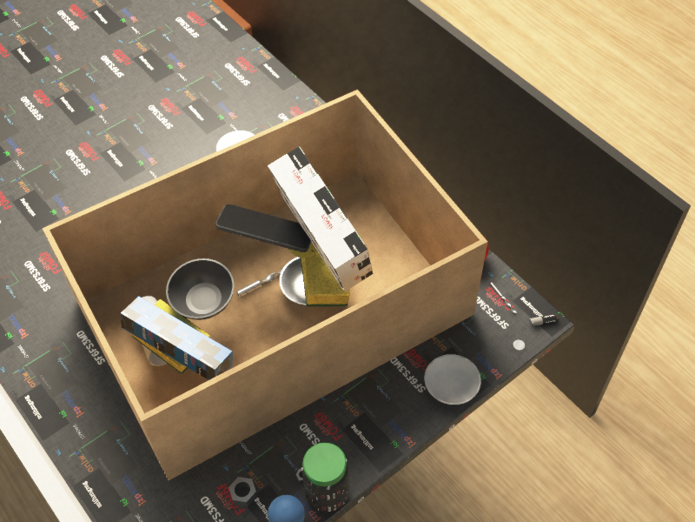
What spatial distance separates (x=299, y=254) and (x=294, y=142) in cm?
21.3

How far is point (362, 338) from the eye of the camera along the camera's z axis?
1.491 meters

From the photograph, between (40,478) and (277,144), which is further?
(277,144)

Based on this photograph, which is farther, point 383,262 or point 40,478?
point 383,262

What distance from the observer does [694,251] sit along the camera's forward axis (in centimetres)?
252.2

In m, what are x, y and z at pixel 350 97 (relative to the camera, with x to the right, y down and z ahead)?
(0.005, -0.295, 1.668)

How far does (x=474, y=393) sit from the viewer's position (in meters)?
1.543

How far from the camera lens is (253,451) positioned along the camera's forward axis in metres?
1.514

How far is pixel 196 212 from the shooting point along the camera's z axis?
65.84 inches

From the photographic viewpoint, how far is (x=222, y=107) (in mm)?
1962

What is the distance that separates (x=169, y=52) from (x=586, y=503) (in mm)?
1390

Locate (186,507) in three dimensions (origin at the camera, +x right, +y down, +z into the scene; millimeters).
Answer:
(-254, 389, 1461)

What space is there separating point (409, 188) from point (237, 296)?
0.367 metres

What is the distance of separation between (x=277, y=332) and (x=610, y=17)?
6.489 ft

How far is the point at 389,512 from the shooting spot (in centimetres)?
211.8

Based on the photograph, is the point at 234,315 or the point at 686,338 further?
the point at 686,338

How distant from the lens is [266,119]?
194.0 cm
